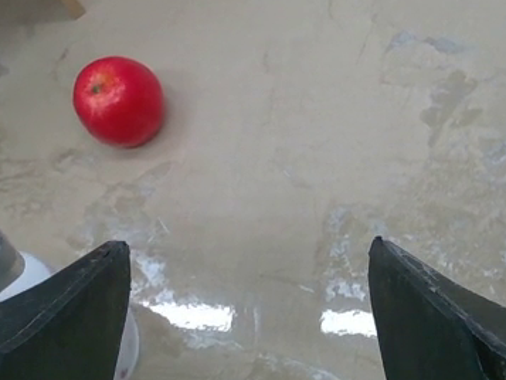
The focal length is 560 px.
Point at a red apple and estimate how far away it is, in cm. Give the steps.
Pixel: (119, 102)
Edge pixels: (74, 102), (163, 102)
Size in pixels = 163 − 74 = 89 px
True size ≈ 7.5 cm
Depth = focal length × true size ÷ size in pixels = 560 × 7.5 ÷ 89 = 47.2 cm
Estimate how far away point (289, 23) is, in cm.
53.2
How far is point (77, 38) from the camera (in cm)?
59.0
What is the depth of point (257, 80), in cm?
51.6
